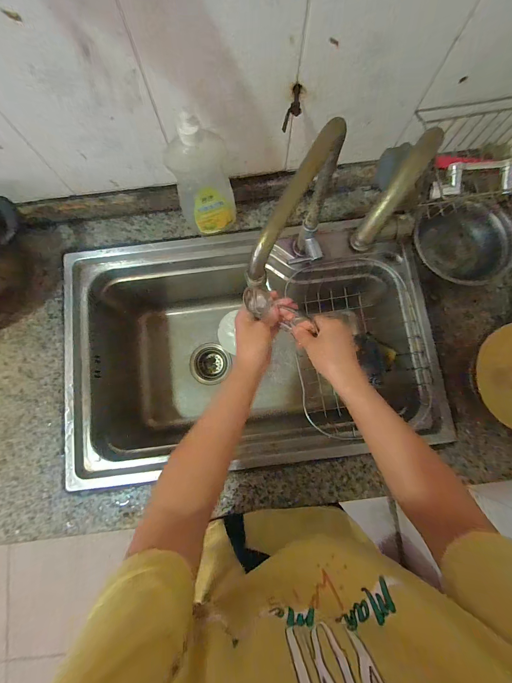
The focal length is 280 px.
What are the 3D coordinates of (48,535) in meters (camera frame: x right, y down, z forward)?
(-0.358, 0.335, 0.492)

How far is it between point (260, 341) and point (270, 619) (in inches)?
11.07

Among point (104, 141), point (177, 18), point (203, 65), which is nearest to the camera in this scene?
point (177, 18)

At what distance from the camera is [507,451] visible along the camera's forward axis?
0.51m

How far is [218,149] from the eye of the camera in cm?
42.4

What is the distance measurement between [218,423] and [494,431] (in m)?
0.50

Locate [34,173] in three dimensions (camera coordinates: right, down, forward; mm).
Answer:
(-384, -290, 492)

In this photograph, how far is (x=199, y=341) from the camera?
30.55 inches

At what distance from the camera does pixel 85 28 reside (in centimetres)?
30.8

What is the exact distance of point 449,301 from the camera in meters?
0.56

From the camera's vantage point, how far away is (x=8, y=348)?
0.55 metres

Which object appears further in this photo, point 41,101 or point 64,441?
point 64,441

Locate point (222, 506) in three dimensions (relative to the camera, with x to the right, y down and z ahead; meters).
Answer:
(-0.059, 0.287, 0.495)

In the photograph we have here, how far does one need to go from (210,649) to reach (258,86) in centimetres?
61.0

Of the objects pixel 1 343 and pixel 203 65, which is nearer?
pixel 203 65

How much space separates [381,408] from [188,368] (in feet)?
1.76

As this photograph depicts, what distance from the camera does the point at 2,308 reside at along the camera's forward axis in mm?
529

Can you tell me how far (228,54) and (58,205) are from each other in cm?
40.9

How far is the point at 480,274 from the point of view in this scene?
0.57 meters

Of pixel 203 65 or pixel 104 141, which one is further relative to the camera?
pixel 104 141

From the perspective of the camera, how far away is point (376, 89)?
0.42 m

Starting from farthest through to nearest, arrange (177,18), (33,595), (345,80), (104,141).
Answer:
(33,595), (104,141), (345,80), (177,18)

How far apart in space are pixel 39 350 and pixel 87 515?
1.038ft
